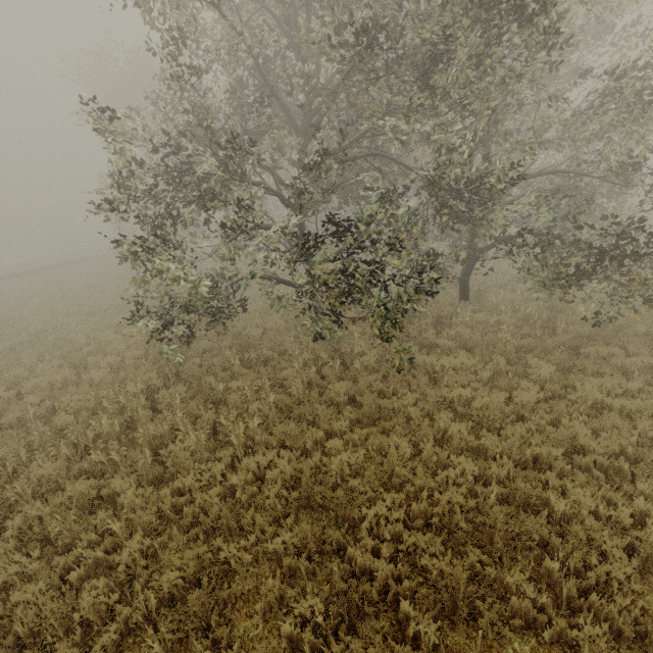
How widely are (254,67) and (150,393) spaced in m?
10.0

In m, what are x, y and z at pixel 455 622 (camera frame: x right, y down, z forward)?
(1.56, 3.57, 3.94)

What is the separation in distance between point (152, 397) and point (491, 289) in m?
14.1

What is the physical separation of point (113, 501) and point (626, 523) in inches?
334

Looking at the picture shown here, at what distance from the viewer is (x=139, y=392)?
8.19m

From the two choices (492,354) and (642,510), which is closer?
(642,510)

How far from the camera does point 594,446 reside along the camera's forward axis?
19.0 feet

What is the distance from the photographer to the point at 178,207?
840 centimetres

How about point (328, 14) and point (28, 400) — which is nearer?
point (328, 14)

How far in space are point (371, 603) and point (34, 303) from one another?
81.1ft

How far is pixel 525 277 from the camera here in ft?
32.8

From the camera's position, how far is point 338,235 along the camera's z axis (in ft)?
22.1

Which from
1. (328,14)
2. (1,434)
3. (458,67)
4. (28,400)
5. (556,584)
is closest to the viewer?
(556,584)

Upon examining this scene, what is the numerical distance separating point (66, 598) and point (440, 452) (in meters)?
5.83

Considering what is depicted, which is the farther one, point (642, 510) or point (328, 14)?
point (328, 14)

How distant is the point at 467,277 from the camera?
12.6m

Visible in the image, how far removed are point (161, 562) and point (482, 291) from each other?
548 inches

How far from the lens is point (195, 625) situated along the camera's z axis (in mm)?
3934

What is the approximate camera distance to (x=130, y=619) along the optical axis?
4004 mm

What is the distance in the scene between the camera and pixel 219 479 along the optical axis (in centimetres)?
584

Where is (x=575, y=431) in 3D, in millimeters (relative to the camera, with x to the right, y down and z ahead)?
(4683, 1963, 6129)

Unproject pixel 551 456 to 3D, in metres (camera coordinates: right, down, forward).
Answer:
(3.98, 2.30, 5.78)

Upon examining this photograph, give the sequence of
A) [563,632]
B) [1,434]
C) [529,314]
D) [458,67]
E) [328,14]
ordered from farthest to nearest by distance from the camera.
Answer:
[529,314] → [1,434] → [328,14] → [458,67] → [563,632]
